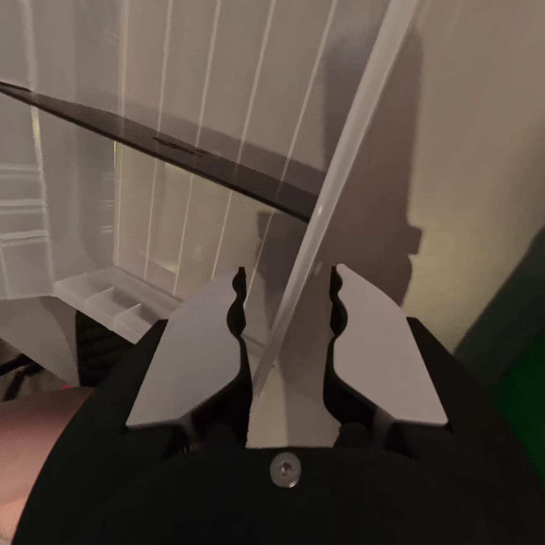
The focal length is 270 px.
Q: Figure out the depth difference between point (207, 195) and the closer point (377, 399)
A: 14.5 cm.
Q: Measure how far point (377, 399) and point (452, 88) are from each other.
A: 15.5 cm.
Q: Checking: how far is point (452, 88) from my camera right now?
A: 13.2 cm.
